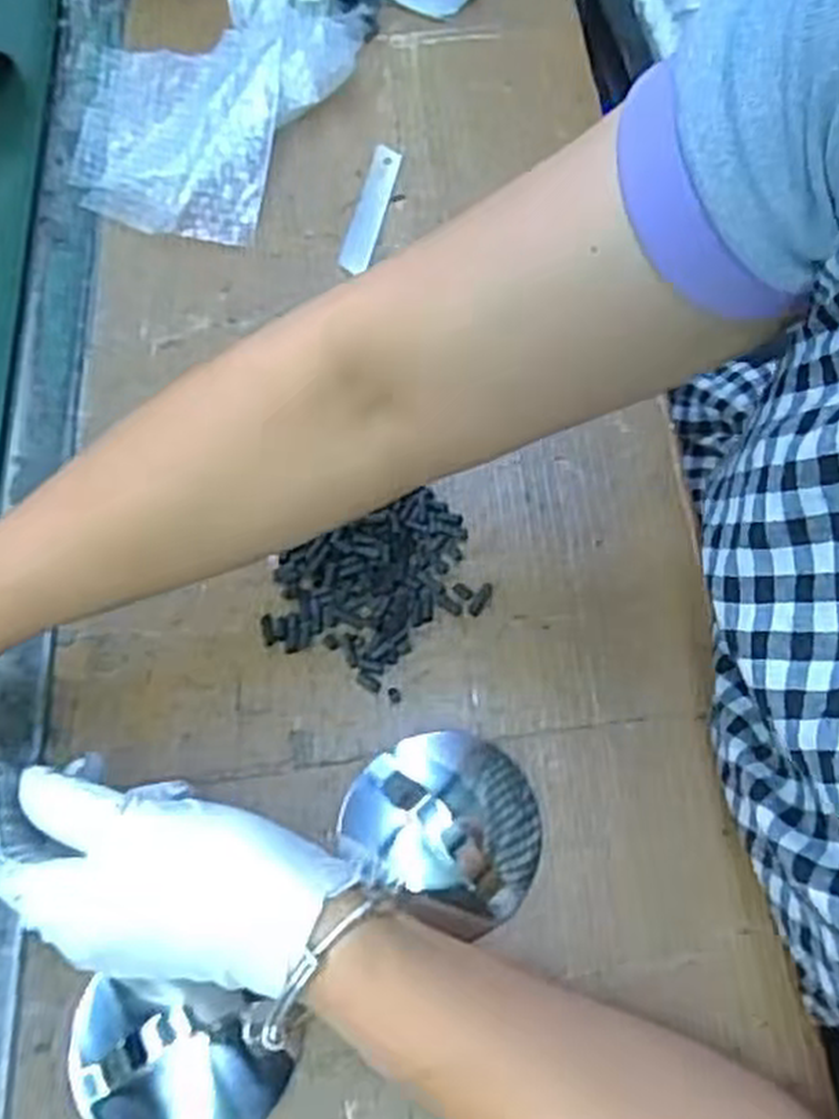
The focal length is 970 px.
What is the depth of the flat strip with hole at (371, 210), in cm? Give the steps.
Edges: (392, 147), (349, 277)
Real size ≈ 8.3 cm
Size in pixels = √((392 − 349)² + (277 − 147)²) = 137 px
Depth = focal length × real size / size in pixels = 970 × 8.3 / 137 = 58.8 cm
